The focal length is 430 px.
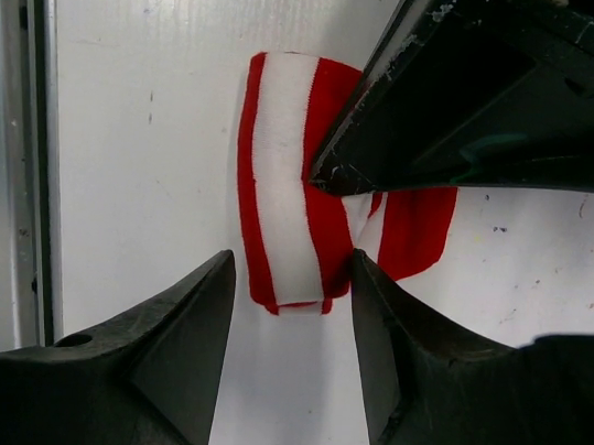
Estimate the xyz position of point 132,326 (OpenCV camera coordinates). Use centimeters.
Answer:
(-3.2, 2.0, 8.5)

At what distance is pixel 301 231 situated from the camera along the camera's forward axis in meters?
0.145

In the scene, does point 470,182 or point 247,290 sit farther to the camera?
point 247,290

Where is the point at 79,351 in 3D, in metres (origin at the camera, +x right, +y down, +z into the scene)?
(-0.033, 0.020, 0.067)

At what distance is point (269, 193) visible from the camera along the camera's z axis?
0.474 ft

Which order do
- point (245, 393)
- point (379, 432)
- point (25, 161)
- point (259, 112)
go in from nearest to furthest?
point (379, 432) < point (259, 112) < point (25, 161) < point (245, 393)

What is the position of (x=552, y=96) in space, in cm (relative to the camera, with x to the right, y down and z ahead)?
(5.7, -2.8, 9.3)

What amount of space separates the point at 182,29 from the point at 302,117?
56 millimetres

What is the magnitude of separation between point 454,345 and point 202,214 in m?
0.122

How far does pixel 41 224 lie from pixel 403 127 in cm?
14.4

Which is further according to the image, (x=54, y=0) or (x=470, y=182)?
(x=54, y=0)

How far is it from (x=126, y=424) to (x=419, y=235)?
0.426 ft

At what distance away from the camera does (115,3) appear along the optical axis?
148mm

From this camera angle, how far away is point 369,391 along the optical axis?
0.105 metres

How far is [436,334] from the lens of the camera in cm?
8.0

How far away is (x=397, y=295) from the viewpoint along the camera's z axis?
4.02 inches

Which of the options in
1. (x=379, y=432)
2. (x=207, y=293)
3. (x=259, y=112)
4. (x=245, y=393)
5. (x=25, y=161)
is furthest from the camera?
(x=245, y=393)

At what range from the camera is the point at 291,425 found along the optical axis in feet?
0.682

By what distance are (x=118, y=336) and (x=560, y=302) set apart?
7.61 inches

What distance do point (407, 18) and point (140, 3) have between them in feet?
0.329

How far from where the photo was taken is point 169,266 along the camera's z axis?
0.589ft

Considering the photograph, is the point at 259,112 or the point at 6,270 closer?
the point at 259,112

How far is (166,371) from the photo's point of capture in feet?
0.269
